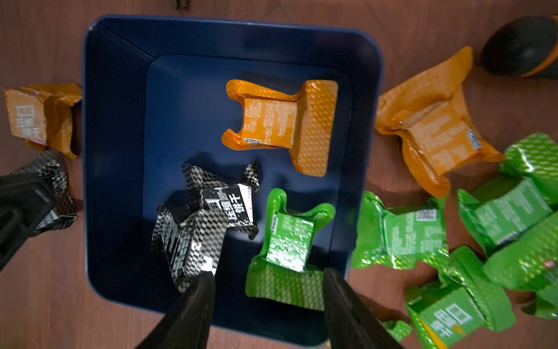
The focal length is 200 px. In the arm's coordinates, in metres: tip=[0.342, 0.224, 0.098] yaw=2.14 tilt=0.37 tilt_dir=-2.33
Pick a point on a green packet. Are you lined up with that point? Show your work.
Green packet: at (290, 239)
Going straight down, the gripper lands at: (281, 230)
Gap right in the picture ≈ 0.007 m
Gap up in the picture ≈ -0.006 m
Picture right, in the arm's axes = (cos(yaw), sin(yaw)) = (cos(2.14), sin(2.14)) = (-0.539, 0.842)
Picture up, in the arm's axes = (-sin(yaw), cos(yaw)) = (-0.842, -0.539)
Move = gap right × picture right + gap up × picture up = 0.007 × (-0.539, 0.842) + (-0.006) × (-0.842, -0.539) = (0.001, 0.009) m
New position = tip + move = (0.342, 0.224) + (0.001, 0.009) = (0.343, 0.233) m
Length of the move = √(0.001² + 0.009²) = 0.009 m
Lined up (within 0.02 m)? 0.009 < 0.02, so yes
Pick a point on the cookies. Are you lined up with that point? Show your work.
Cookies: at (280, 121)
Going straight down, the gripper lands at: (281, 230)
Gap right in the picture ≈ -0.001 m
Gap up in the picture ≈ 0.082 m
Picture right, in the arm's axes = (cos(yaw), sin(yaw)) = (cos(2.14), sin(2.14)) = (-0.539, 0.842)
Picture up, in the arm's axes = (-sin(yaw), cos(yaw)) = (-0.842, -0.539)
Move = gap right × picture right + gap up × picture up = -0.001 × (-0.539, 0.842) + 0.082 × (-0.842, -0.539) = (-0.069, -0.045) m
New position = tip + move = (0.342, 0.224) + (-0.069, -0.045) = (0.273, 0.179) m
Length of the move = √((-0.069)² + (-0.045)²) = 0.082 m
Lined up (within 0.02 m)? 0.082 ≥ 0.02, so no
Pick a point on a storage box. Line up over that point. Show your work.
Storage box: at (114, 151)
Going straight down, the gripper lands at: (281, 230)
Gap right in the picture ≈ -0.135 m
Gap up in the picture ≈ 0.059 m
Picture right, in the arm's axes = (cos(yaw), sin(yaw)) = (cos(2.14), sin(2.14)) = (-0.539, 0.842)
Picture up, in the arm's axes = (-sin(yaw), cos(yaw)) = (-0.842, -0.539)
Move = gap right × picture right + gap up × picture up = -0.135 × (-0.539, 0.842) + 0.059 × (-0.842, -0.539) = (0.023, -0.145) m
New position = tip + move = (0.342, 0.224) + (0.023, -0.145) = (0.365, 0.079) m
Length of the move = √(0.023² + (-0.145)²) = 0.147 m
Lined up already (within 0.02 m)? 0.147 ≥ 0.02, so no
